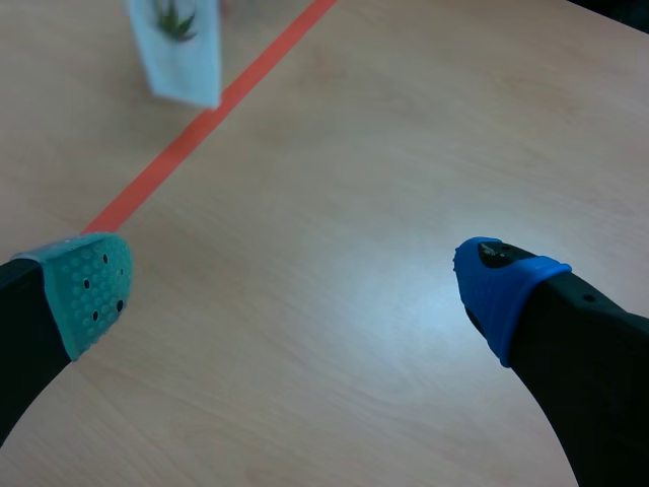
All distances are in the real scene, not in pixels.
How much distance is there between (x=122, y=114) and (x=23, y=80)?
9.8 cm

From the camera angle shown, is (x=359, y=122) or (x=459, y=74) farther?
(x=459, y=74)

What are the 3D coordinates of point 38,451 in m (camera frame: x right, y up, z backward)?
(-0.178, -0.128, -0.239)

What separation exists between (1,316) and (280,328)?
0.226 meters

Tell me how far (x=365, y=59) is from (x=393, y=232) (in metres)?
0.206

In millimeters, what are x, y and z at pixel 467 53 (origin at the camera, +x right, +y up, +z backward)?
(155, 212, -442)

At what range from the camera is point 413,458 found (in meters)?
0.260

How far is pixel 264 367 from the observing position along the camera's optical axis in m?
0.275

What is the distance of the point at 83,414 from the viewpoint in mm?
250

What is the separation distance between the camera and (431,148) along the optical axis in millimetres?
377

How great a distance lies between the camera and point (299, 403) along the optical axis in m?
0.268

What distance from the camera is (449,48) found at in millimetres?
443

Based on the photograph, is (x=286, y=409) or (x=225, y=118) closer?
(x=286, y=409)

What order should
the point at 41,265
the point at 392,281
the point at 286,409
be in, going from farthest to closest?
the point at 392,281, the point at 286,409, the point at 41,265

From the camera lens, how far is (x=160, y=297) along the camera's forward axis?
11.32 inches

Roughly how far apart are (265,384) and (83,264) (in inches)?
8.12

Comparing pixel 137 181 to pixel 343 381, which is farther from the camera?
pixel 137 181

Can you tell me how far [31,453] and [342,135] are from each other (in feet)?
1.072

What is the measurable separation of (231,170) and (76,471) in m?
0.235

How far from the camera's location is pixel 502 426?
0.901ft

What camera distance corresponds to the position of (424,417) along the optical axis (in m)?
0.272

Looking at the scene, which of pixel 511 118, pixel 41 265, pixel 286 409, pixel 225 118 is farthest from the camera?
pixel 511 118

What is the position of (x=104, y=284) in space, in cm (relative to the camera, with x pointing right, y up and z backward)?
(-5.3, -1.0, -9.3)
